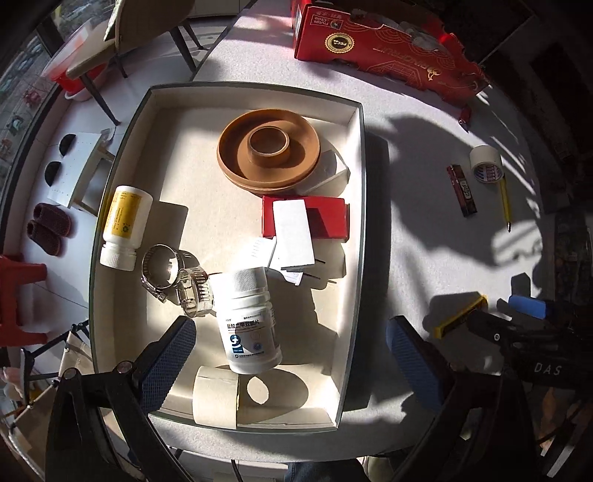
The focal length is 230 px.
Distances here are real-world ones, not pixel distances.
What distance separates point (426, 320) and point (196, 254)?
22.7cm

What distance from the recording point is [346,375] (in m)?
0.149

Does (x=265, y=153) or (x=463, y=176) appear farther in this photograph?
(x=463, y=176)

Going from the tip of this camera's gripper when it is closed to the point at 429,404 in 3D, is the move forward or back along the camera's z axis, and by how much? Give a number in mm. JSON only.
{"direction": "back", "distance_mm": 73}

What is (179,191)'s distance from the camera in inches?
6.75

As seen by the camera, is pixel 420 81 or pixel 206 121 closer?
pixel 206 121

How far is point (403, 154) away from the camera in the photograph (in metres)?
0.214

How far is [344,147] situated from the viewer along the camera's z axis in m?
0.199

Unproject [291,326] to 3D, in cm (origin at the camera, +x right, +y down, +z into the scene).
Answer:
(0.1, 5.9, 17.6)

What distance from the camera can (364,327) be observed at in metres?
0.189

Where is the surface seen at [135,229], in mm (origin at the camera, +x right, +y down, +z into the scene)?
(-116, -18, 141)

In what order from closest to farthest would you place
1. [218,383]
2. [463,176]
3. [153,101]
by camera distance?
[218,383] → [153,101] → [463,176]

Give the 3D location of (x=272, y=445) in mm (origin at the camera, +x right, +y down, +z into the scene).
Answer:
(-18, 187, 163)

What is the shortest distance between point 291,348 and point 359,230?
108 millimetres

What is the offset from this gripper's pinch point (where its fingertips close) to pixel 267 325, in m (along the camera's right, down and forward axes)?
(-0.015, 0.011, 0.009)

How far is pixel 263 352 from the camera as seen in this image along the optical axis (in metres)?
0.134

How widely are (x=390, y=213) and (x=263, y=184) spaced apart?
12.5 centimetres

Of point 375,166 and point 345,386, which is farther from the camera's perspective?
point 375,166

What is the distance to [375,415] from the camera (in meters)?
0.181

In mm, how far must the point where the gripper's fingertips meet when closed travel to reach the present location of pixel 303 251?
42

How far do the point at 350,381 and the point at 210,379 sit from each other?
0.410 ft

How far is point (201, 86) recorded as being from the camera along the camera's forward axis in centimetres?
15.6

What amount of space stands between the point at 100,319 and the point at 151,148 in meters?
0.161

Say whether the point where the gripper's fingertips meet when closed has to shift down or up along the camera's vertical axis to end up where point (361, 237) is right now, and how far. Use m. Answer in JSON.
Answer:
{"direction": "up", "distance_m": 0.046}

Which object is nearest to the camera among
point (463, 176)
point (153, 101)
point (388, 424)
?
point (153, 101)

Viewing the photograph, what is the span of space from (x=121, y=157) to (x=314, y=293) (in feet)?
0.663

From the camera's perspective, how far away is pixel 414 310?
0.197m
